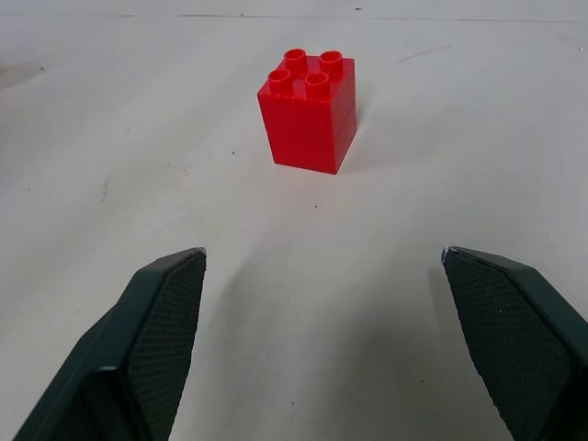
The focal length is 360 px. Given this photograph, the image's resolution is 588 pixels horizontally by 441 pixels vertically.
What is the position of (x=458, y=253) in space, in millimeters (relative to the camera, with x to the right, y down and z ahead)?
(43, 8, 93)

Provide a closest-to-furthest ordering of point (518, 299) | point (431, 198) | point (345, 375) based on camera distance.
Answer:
point (518, 299), point (345, 375), point (431, 198)

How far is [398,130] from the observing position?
0.163 m

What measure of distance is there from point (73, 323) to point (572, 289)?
0.161m

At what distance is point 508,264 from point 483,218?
0.177 ft

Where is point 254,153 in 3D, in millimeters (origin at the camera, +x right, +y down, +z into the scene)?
(-16, -30, 168)

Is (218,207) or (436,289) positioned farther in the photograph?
(218,207)

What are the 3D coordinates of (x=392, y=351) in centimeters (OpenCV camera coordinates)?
(2.9, 3.7, 10.3)

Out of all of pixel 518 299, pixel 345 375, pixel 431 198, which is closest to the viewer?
pixel 518 299

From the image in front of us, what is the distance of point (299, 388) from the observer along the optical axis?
101 mm

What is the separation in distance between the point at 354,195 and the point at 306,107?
0.038m

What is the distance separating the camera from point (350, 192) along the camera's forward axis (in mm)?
144

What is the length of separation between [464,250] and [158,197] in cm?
12.2

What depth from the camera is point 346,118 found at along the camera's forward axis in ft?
0.487

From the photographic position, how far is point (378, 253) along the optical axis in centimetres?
12.5

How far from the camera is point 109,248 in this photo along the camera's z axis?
0.144 m

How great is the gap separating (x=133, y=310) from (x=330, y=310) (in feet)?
0.214

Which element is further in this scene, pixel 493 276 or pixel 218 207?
pixel 218 207

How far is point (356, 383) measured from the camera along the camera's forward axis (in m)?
0.100

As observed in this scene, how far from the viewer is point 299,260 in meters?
0.128

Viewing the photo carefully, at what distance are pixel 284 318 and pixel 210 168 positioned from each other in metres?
0.082

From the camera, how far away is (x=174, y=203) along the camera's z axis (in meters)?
0.154

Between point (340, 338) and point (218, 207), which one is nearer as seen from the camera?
point (340, 338)
